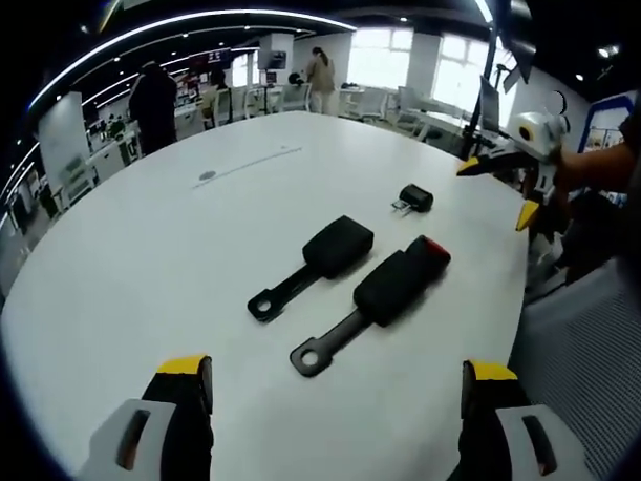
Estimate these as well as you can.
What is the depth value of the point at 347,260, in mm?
243

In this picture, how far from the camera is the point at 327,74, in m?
2.567

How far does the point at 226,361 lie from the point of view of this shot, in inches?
6.6

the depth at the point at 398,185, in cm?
41.1

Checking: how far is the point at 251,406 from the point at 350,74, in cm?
511.2

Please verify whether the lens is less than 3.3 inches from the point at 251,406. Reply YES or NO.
NO

